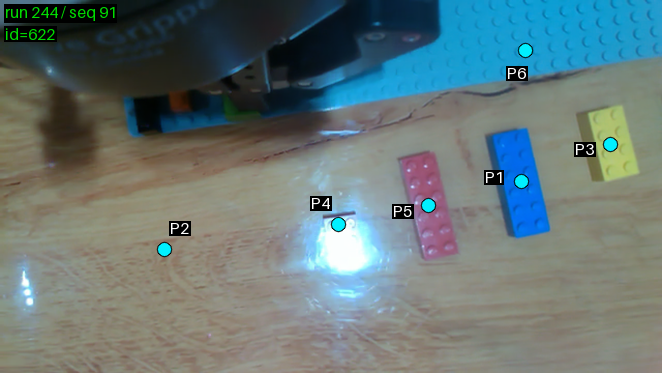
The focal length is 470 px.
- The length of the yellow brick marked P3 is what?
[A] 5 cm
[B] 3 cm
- B
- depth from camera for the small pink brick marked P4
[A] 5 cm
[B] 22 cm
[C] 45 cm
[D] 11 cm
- B
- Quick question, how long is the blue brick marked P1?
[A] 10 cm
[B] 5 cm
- B
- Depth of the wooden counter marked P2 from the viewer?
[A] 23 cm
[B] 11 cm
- A
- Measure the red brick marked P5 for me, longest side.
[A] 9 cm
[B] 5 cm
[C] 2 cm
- B
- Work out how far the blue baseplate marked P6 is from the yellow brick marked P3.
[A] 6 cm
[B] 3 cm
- A
